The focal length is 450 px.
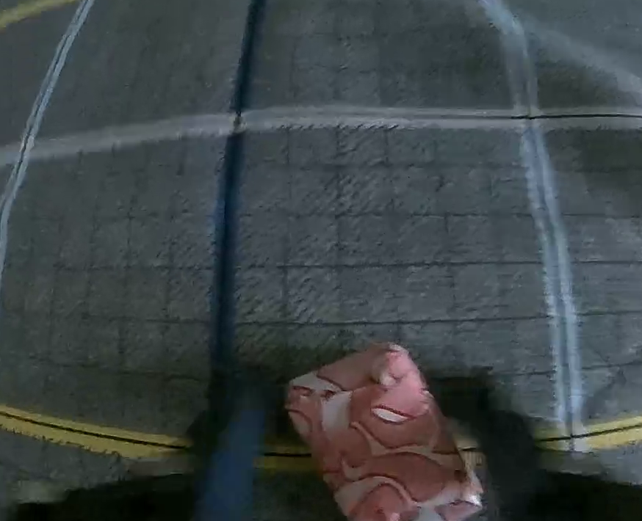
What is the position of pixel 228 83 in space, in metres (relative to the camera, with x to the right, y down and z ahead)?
(-0.036, -0.066, 0.159)

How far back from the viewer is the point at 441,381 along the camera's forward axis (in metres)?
0.119

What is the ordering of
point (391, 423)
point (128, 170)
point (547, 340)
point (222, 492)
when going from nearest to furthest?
point (222, 492) → point (391, 423) → point (547, 340) → point (128, 170)

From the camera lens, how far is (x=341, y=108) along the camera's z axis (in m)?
0.150

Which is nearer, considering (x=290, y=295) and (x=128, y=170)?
(x=290, y=295)

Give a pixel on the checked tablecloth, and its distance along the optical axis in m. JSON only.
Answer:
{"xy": [370, 206], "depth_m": 0.138}

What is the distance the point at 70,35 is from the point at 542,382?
0.254m

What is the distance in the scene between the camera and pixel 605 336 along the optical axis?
0.385 ft

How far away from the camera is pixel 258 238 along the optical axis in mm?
138

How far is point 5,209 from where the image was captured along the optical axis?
155mm

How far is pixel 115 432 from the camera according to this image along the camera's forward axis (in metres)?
0.124

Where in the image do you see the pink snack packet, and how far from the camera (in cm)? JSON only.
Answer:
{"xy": [383, 467], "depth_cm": 9.2}

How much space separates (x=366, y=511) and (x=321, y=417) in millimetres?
25

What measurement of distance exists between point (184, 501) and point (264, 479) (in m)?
0.053

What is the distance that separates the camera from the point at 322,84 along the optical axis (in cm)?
15.4

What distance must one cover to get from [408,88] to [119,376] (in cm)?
13.7

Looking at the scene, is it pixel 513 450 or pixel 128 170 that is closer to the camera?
pixel 513 450

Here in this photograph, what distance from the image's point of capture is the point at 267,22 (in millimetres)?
168

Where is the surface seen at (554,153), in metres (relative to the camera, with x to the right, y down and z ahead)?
(0.079, -0.037, 0.137)
